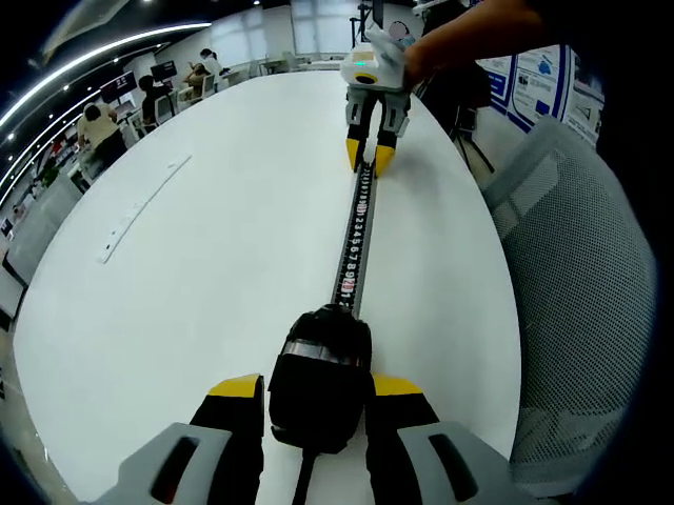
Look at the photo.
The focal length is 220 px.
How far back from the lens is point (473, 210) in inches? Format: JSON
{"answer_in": 10.3}
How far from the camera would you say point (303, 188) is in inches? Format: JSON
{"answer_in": 11.5}
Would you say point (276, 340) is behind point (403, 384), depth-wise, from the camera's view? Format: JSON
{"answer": true}
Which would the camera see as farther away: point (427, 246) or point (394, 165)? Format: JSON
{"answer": "point (394, 165)"}
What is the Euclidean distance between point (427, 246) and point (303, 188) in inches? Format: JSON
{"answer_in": 6.9}
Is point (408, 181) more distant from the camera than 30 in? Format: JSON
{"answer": false}
